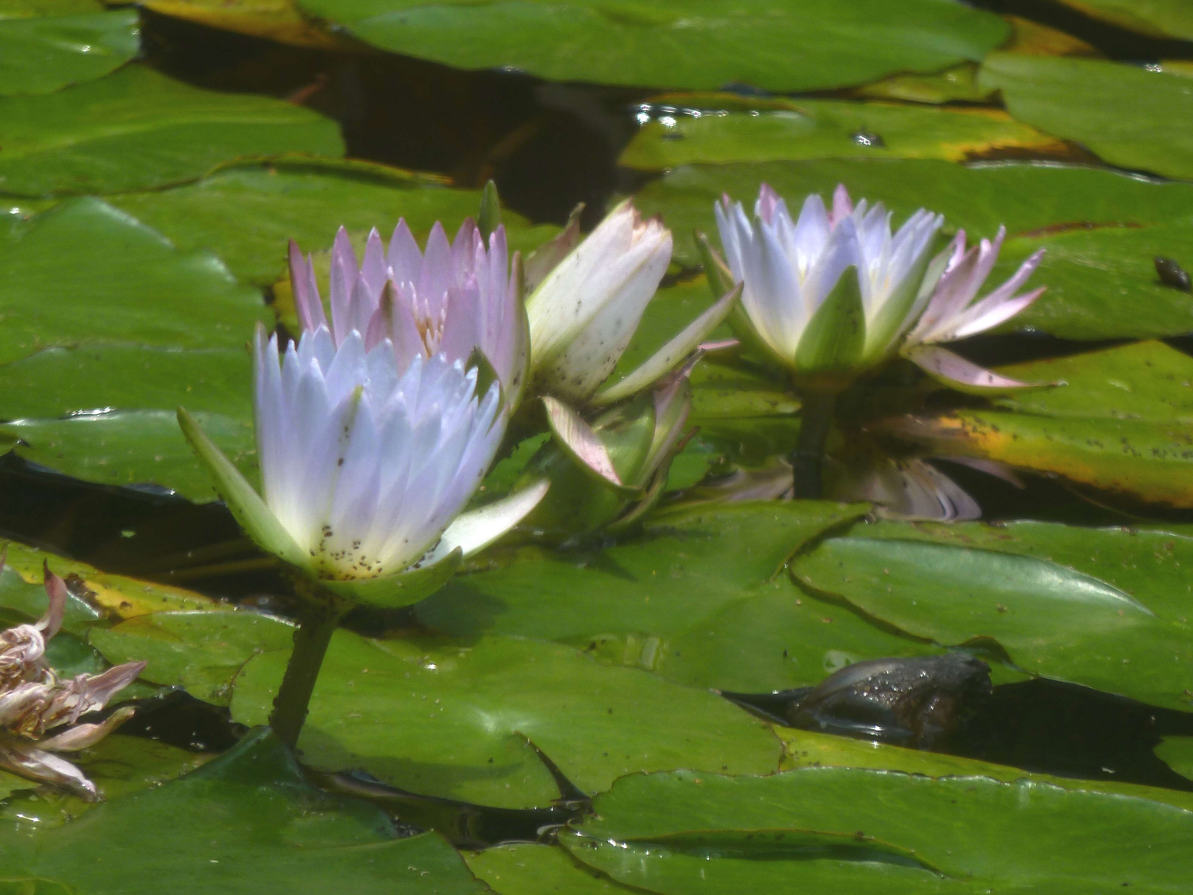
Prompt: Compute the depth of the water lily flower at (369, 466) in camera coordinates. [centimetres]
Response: 52.5

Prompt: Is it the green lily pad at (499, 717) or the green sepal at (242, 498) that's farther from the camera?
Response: green lily pad

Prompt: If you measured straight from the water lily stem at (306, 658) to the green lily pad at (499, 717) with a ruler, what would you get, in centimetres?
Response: 9.0

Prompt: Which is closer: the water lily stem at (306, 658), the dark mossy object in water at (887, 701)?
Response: water lily stem

